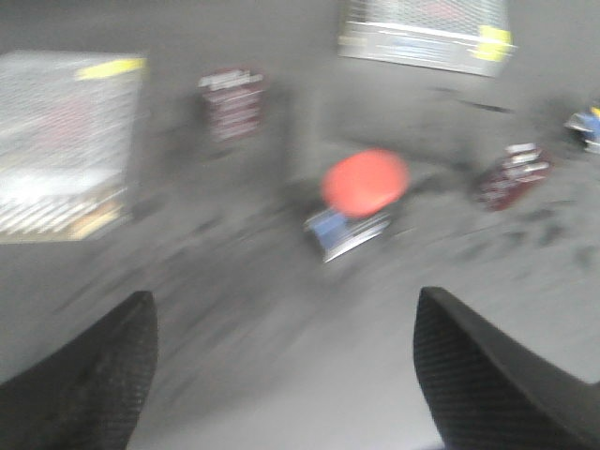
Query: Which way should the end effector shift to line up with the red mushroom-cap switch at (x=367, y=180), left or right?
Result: Pretty sure it's right.
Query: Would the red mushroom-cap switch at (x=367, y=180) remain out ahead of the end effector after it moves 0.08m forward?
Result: yes
